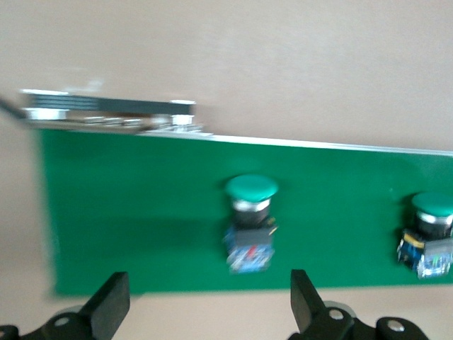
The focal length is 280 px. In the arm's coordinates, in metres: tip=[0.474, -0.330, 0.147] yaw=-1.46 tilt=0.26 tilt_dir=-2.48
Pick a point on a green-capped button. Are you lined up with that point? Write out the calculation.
Green-capped button: at (250, 188)
Going straight down, the gripper lands at: (204, 216)
Error right in the image ≈ 0.039 m
Error up in the image ≈ 0.028 m
Image right, in the arm's axes = (cos(yaw), sin(yaw)) = (cos(-1.46), sin(-1.46)) = (0.111, -0.994)
Image up, in the arm's axes = (-sin(yaw), cos(yaw)) = (0.994, 0.111)
Move = error right · image right + error up · image up = 0.039 · (0.111, -0.994) + 0.028 · (0.994, 0.111) = (0.032, -0.036) m
Goal = tip + move = (0.474, -0.330) + (0.032, -0.036) = (0.506, -0.366) m
Distance to move = √(0.032² + (-0.036)²) = 0.048 m
Lined up (within 0.02 m)? 0.048 ≥ 0.02, so no
